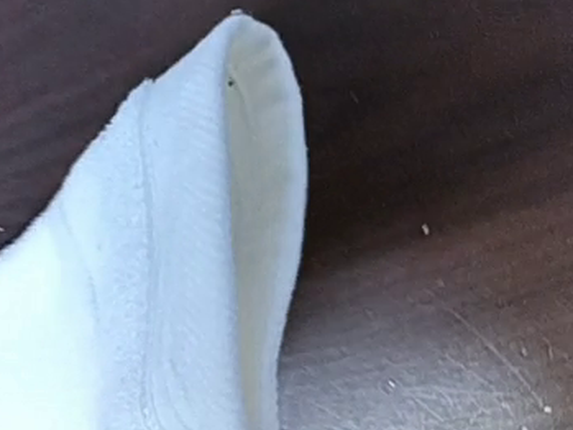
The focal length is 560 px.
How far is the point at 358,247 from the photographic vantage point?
20.7 cm

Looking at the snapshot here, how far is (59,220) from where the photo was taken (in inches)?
9.04

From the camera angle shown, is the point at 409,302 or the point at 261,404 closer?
the point at 261,404

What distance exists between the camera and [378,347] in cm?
20.7

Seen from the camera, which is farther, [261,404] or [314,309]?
[314,309]

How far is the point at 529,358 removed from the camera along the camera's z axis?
193mm

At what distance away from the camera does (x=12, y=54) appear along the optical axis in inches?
9.61

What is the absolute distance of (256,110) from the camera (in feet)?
0.424

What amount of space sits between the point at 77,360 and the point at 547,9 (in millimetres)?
245

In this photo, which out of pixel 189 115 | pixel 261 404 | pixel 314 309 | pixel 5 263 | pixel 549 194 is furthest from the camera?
pixel 5 263

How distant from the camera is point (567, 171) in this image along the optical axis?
187 mm

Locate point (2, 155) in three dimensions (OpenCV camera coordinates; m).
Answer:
(-0.139, -0.028, 0.247)

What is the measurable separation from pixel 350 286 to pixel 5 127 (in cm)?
17.9

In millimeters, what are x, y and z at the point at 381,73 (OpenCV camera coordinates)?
(36, -53, 202)

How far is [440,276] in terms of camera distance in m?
0.200

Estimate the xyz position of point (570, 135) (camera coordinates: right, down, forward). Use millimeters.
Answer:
(105, -28, 186)

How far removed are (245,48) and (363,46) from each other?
0.087 m

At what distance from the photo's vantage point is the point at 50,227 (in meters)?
0.233

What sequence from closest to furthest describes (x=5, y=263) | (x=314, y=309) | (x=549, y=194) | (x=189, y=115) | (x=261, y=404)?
(x=261, y=404) < (x=189, y=115) < (x=549, y=194) < (x=314, y=309) < (x=5, y=263)

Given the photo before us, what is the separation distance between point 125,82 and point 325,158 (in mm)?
93

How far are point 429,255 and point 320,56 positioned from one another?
0.085 metres

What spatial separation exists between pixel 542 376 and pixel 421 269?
0.211 ft

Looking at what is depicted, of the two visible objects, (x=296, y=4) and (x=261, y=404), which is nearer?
(x=261, y=404)
